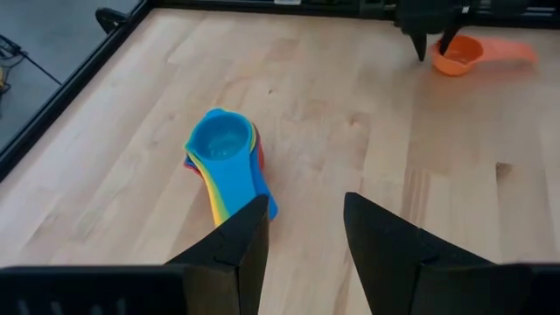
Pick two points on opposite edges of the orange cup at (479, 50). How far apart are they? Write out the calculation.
Real span ≈ 13.5 cm
Edges: (433, 59), (525, 43)
Span in pixels = sqrt((525 - 433)^2 + (59 - 43)^2) = 93 px
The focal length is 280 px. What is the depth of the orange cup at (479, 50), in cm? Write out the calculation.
Distance from the camera = focal length * real span / span in pixels = 280 * 13.5 / 93 = 40.6 cm
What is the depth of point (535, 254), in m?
0.264
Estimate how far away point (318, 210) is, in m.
0.316
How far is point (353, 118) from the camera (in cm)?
37.5
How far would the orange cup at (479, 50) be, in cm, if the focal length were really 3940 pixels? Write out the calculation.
Distance from the camera = focal length * real span / span in pixels = 3940 * 13.5 / 93 = 571.9 cm
